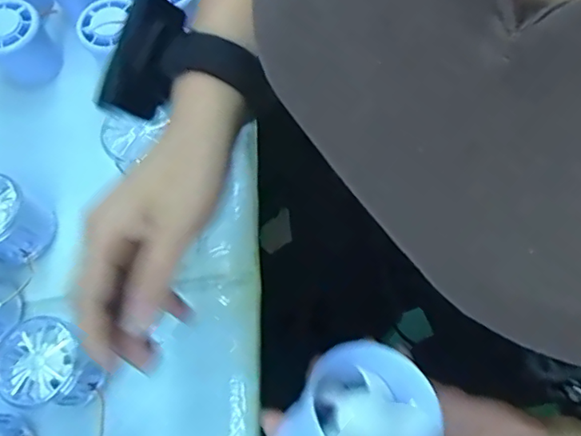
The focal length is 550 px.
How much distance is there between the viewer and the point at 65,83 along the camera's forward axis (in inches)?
19.79

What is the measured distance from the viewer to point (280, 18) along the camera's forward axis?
0.183m

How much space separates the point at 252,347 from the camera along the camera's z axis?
0.419 metres

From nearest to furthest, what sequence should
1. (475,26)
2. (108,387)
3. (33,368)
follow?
(475,26), (33,368), (108,387)

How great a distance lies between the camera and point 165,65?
28.6 centimetres

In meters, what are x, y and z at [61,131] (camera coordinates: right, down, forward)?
(-0.206, -0.078, 0.496)

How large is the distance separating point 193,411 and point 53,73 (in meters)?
0.325

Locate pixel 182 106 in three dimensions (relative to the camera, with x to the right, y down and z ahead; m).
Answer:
(-0.053, -0.055, 0.268)

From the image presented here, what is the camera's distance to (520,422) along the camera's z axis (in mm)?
240

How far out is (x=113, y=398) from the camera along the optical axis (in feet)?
1.306

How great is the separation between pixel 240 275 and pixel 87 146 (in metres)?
0.194

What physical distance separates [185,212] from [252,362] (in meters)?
0.201

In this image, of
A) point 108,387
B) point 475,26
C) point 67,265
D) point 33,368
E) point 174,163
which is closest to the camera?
point 475,26

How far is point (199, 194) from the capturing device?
251mm

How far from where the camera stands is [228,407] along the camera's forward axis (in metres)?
0.404

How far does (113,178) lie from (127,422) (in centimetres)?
21.3

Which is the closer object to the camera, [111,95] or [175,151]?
[175,151]

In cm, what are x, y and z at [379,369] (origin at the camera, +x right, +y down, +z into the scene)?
(3.7, 6.3, 23.0)

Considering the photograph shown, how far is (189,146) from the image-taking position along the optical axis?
0.838 ft

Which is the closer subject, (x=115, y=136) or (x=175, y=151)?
(x=175, y=151)

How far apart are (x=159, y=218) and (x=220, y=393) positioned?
0.669 feet

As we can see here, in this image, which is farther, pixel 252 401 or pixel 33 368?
pixel 252 401

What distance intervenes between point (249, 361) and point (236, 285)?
57 mm
